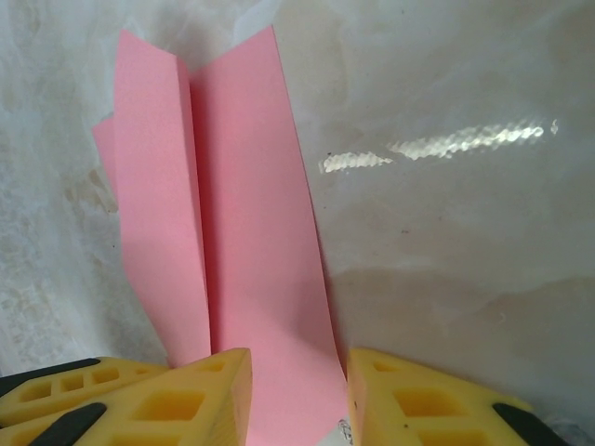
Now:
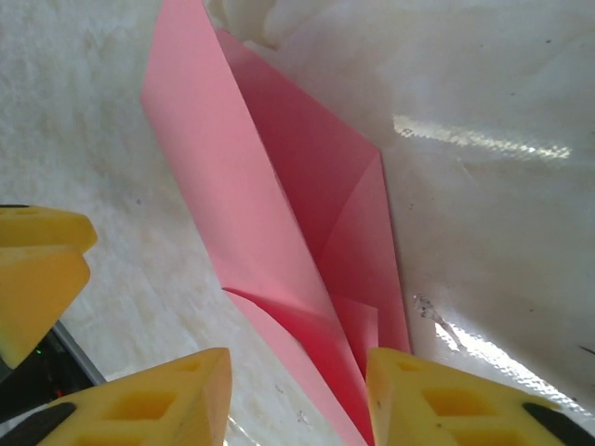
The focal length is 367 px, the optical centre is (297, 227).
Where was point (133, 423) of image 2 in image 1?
on the gripper
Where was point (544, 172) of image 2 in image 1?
[383, 279]
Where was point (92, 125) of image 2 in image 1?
[50, 295]
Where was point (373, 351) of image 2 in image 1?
on the gripper
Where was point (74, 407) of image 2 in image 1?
on the gripper
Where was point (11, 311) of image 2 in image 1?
out of view
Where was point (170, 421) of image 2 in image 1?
on the gripper
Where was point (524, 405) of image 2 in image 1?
on the gripper
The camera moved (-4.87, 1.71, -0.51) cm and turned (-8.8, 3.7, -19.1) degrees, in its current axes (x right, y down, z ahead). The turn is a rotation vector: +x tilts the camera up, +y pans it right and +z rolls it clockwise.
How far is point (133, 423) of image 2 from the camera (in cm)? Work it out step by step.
Match in image 1: it moves with the camera, so can't triangulate
Estimated depth ≈ 5.8 cm
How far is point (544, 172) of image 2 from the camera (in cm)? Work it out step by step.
Match in image 1: (383, 279)
Lens distortion: small
Corrected for the turn = (383, 279) rotated by (8.8, -3.7, 19.1) degrees = (346, 244)
Disparity in x = 346 − 544 = -198 px
Pixels from centre = 346 − 297 = 49 px
Depth = (focal length × move right − pixels from centre × move ahead) / disparity = (367 × (-4.87) − 49 × (-0.51)) / (-198) = (-1787.29 − (-24.99)) / (-198) = -1762.3 / (-198) = 8.9 cm
